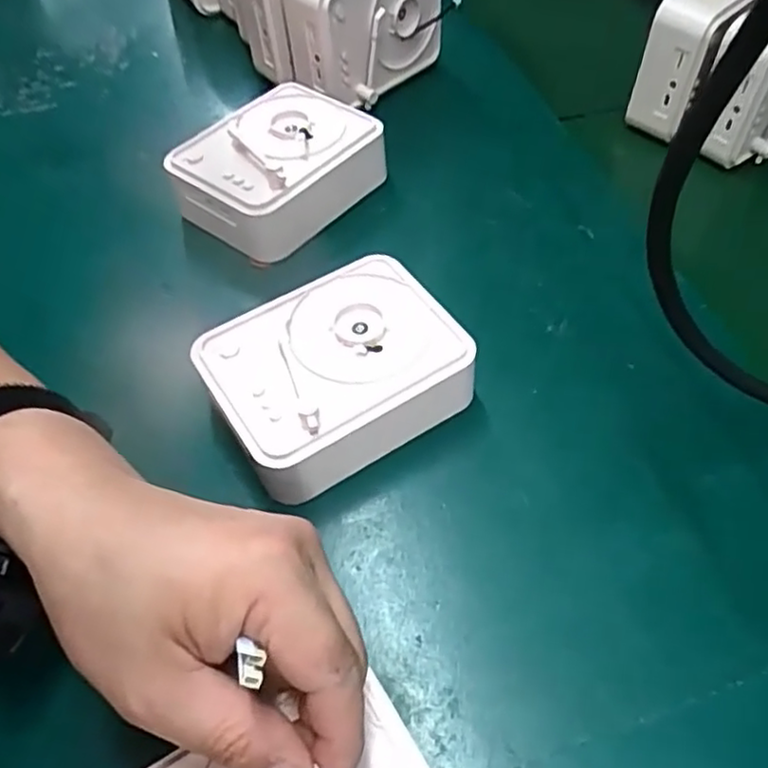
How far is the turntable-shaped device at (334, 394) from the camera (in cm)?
35.8
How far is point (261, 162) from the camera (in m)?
0.436
